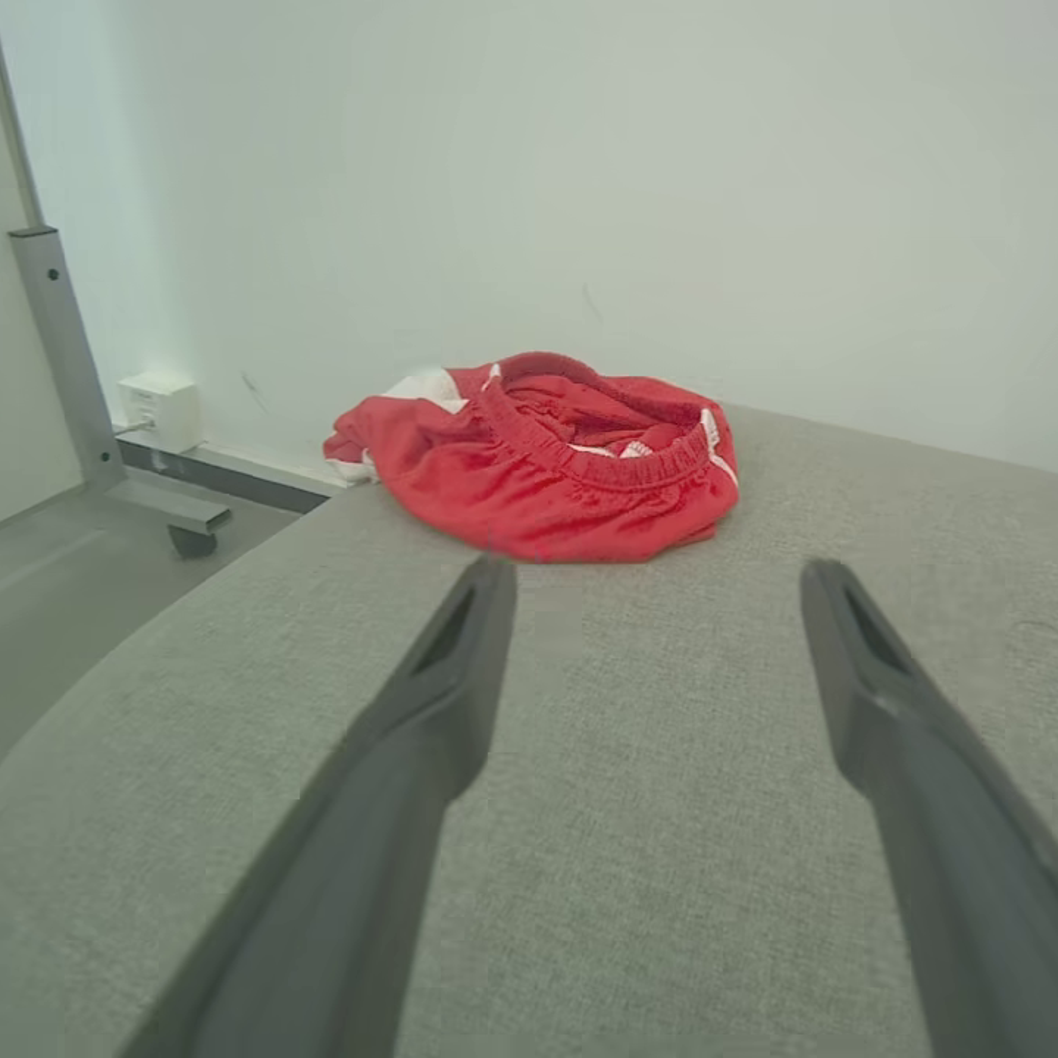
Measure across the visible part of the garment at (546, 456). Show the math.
Actual size: about 24.4 cm
Edge pixels: (328, 456), (733, 456)
Size in pixels = 733 - 328 = 405 px
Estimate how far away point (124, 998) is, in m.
0.187
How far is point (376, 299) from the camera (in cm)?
79.1
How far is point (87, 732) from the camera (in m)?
0.256
